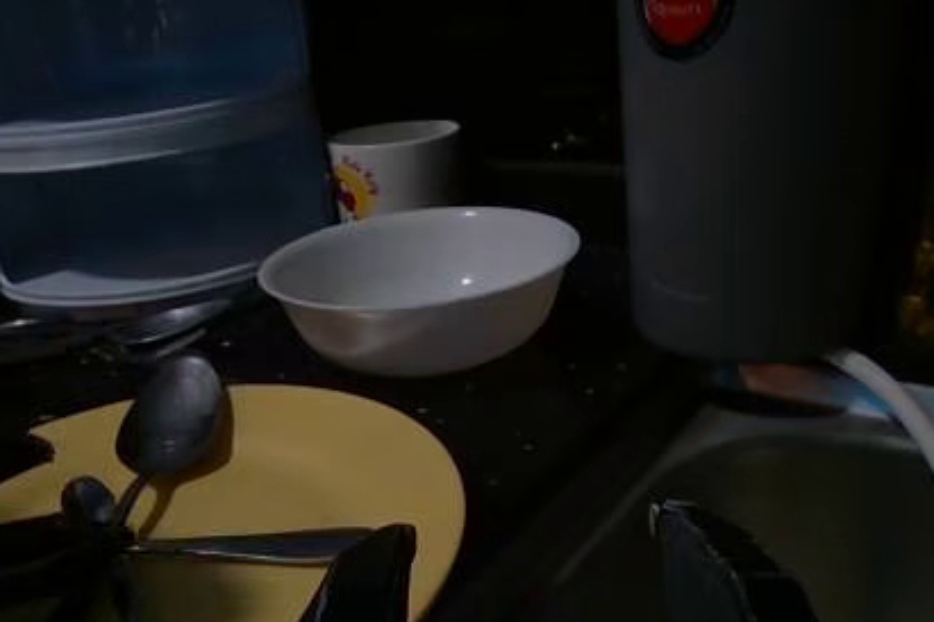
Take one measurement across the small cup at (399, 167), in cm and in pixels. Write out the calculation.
Physical span: about 7.5 cm
Edge pixels: (335, 176), (454, 160)
Apparent span = sqrt((454 - 335)^2 + (176 - 160)^2) = 120 px
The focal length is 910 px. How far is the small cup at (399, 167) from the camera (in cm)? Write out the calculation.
Depth = focal length * physical span / apparent span = 910 * 7.5 / 120 = 56.9 cm
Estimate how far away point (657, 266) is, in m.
0.420
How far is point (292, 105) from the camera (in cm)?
56.9
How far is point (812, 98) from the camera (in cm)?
35.6
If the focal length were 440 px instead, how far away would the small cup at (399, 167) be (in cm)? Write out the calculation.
Depth = focal length * physical span / apparent span = 440 * 7.5 / 120 = 27.5 cm
